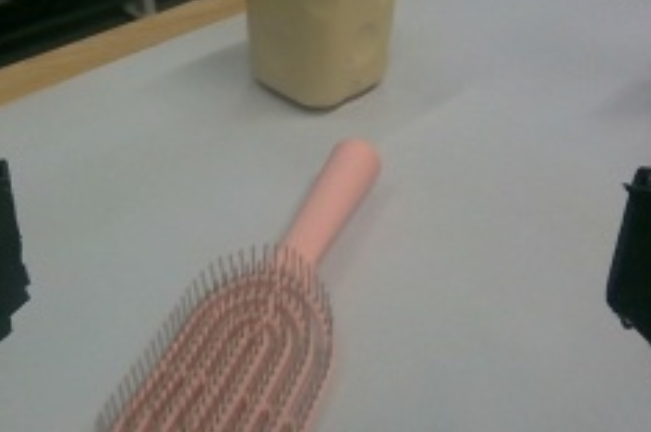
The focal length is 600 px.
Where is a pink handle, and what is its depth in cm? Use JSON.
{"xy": [350, 173], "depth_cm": 32.8}
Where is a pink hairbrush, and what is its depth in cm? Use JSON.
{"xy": [206, 416], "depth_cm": 23.1}
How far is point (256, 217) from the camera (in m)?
0.34
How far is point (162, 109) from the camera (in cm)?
43.5
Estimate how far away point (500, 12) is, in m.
0.55
